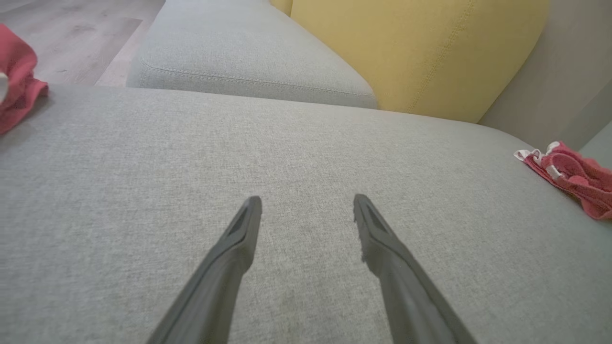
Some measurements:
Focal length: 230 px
(1) whats closer to the camera the point at (237, 90) or the point at (254, 139)
Solution: The point at (254, 139).
(2) Let me know the depth of the point at (549, 332). Report lengths in cm. Roughly is fine.
Solution: Around 15 cm.
(3) Distance of the point at (305, 171) from the lens in cm? Roughly is fine.
Solution: Around 20 cm.
